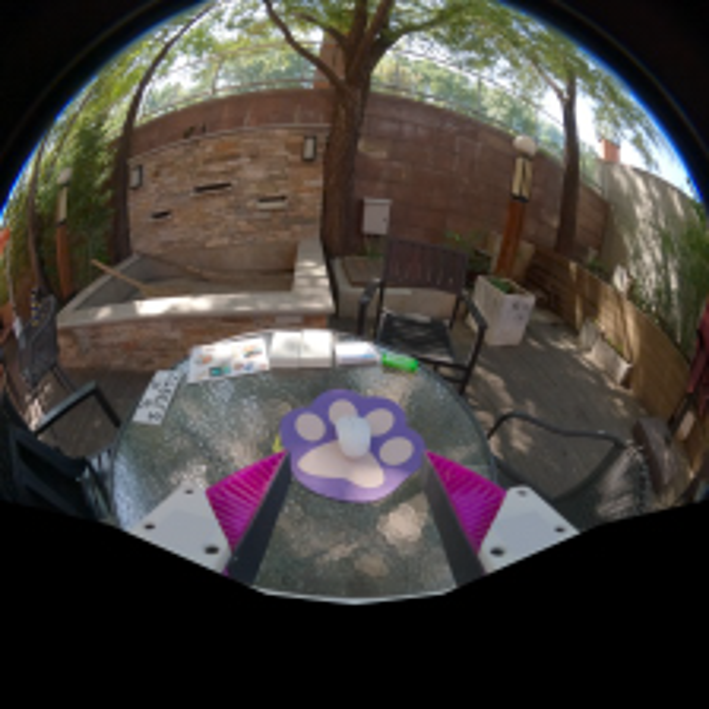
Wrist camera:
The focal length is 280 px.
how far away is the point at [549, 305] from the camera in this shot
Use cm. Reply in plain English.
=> As far as I can tell, the point at [549, 305] is 339 centimetres from the camera.
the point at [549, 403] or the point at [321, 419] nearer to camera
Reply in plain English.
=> Of the point at [321, 419] and the point at [549, 403], the one nearer the lens is the point at [321, 419].
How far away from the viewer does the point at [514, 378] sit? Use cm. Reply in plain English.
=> Measured from the camera, the point at [514, 378] is 194 centimetres away.
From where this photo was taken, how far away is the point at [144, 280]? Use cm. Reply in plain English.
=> The point at [144, 280] is at a depth of 272 centimetres.
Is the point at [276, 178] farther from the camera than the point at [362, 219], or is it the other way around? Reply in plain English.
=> Of the point at [276, 178] and the point at [362, 219], the more distant from the viewpoint is the point at [362, 219].
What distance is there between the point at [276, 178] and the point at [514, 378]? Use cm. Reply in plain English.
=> The 3D distance between the point at [276, 178] and the point at [514, 378] comes to 310 centimetres.
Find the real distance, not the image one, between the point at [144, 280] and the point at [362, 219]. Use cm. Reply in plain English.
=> The vector from the point at [144, 280] to the point at [362, 219] has a length of 297 centimetres.
